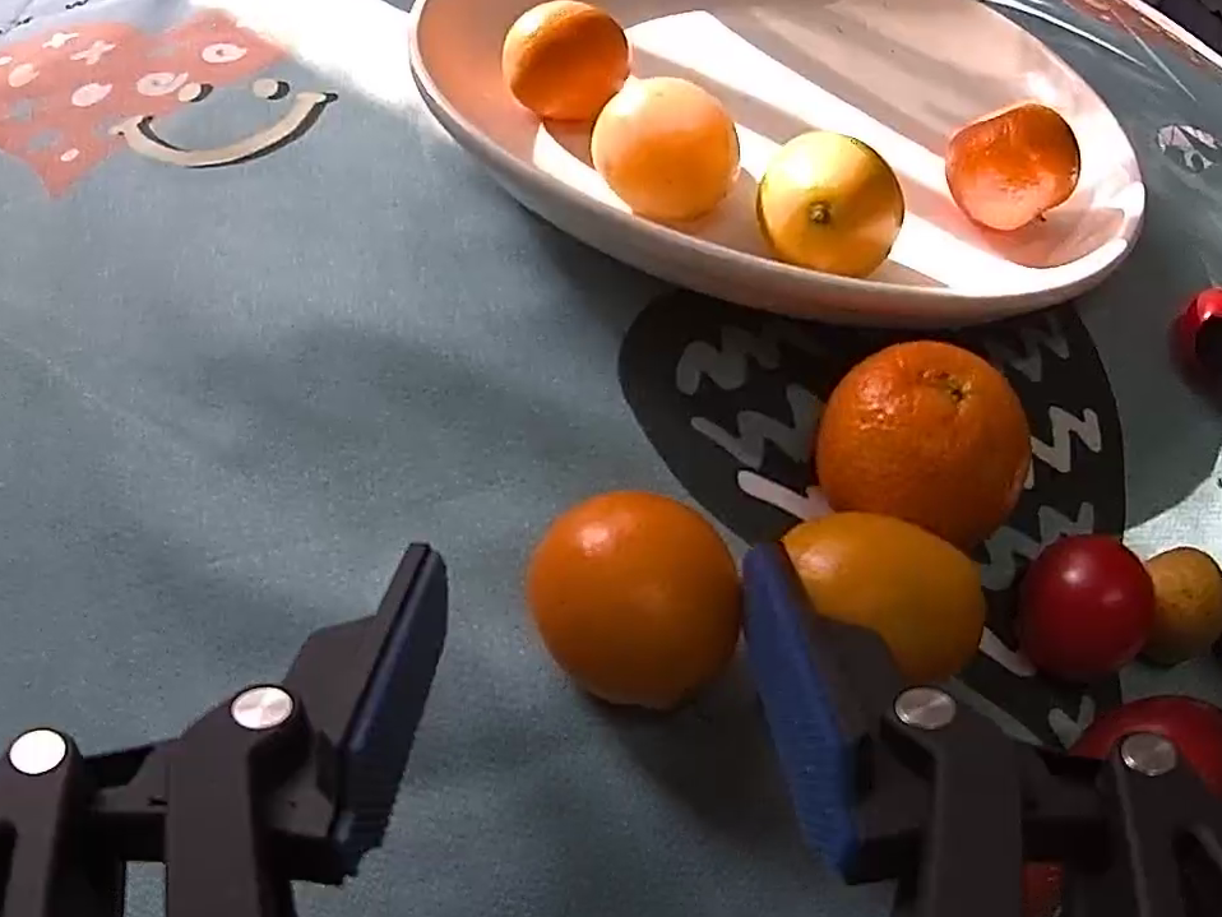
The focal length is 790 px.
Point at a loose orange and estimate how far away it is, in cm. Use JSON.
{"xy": [633, 598], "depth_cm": 11.6}
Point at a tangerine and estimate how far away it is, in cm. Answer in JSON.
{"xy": [1012, 165], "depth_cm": 19.8}
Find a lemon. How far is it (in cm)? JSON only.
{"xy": [829, 203], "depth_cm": 17.5}
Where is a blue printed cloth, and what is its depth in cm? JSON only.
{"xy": [84, 381], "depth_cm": 16.6}
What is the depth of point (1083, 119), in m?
0.250
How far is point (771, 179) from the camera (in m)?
0.187
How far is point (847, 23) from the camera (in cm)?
32.4
